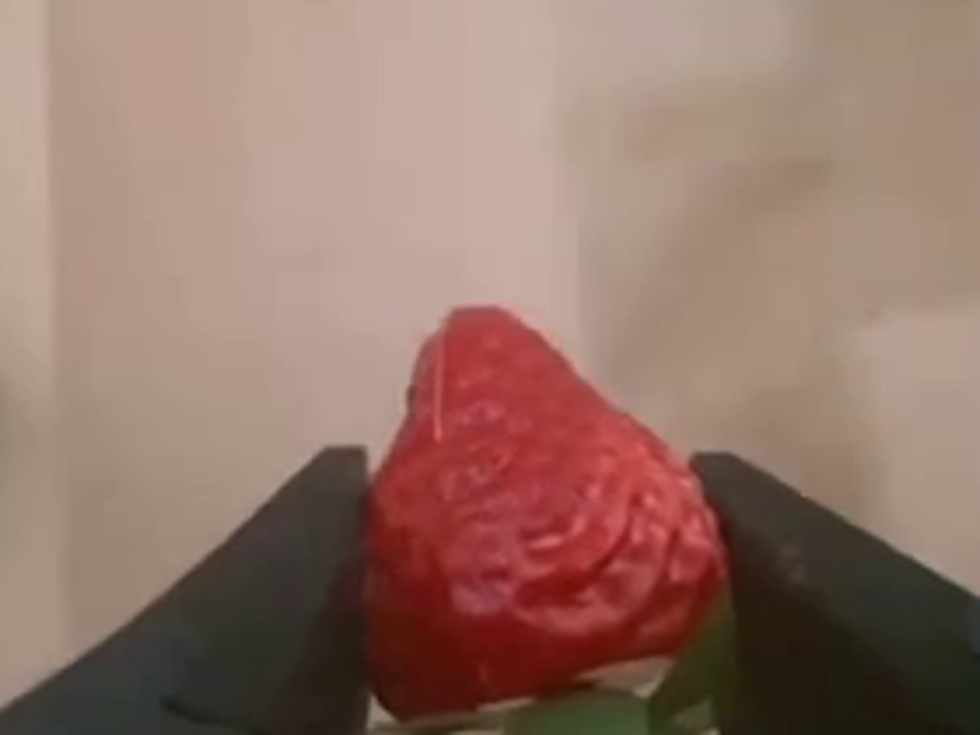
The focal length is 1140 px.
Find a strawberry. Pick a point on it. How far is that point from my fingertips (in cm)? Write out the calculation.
Where the fingertips would meet: at (514, 530), depth ≈ 10.9 cm
Strawberry: at (537, 523), depth ≈ 8.6 cm
Ahead = object depth − fingertip depth = 8.6 − 10.9 = -2.3 cm
Right of the fingertips ≈ -0.1 cm
Down from the fingertips ≈ -0.4 cm
Distance = √(ahead² + right² + down²) = √((-2.3)² + (-0.1)² + (-0.4)²) = 2.3 cm
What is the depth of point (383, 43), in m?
0.21
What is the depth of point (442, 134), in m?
0.21
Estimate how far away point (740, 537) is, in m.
0.09
